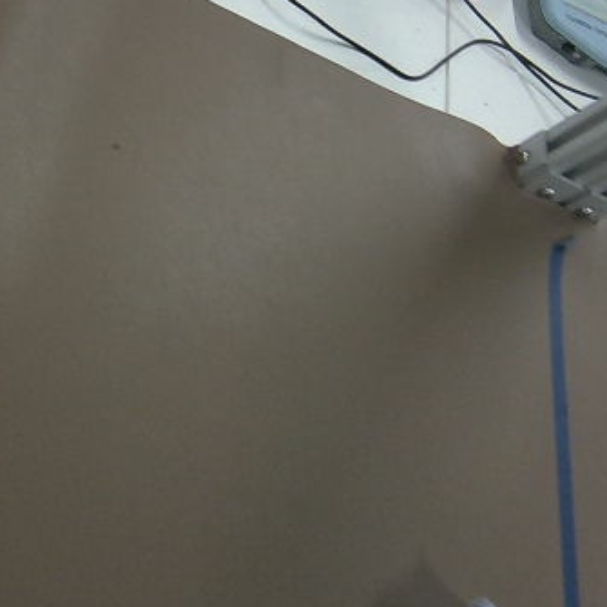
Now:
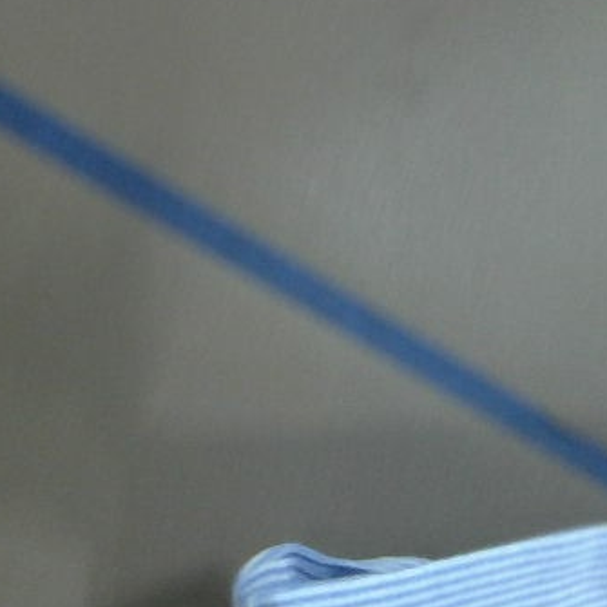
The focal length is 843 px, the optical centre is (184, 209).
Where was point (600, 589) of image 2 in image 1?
out of view
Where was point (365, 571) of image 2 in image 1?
out of view
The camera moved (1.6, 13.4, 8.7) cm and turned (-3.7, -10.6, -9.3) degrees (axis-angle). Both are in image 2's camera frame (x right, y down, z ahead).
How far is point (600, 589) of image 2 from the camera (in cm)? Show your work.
Match in image 1: out of view, so can't triangulate
Estimated depth ≈ 22.4 cm
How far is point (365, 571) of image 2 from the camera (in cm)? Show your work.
Match in image 1: out of view, so can't triangulate
Estimated depth ≈ 19.7 cm
